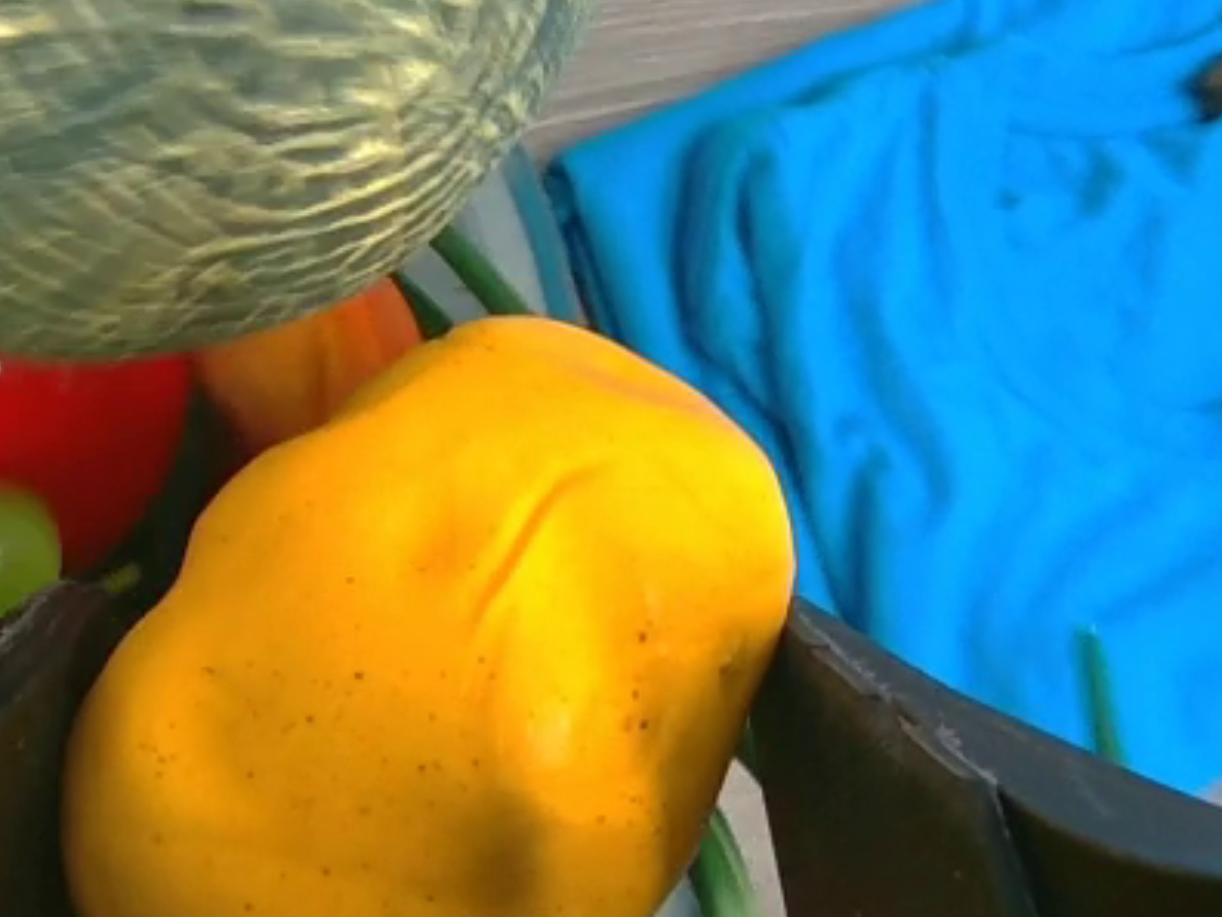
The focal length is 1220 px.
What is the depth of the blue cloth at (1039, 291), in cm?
30.6
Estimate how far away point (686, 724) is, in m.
0.119
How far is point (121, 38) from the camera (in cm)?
10.3
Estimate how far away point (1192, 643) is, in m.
0.287
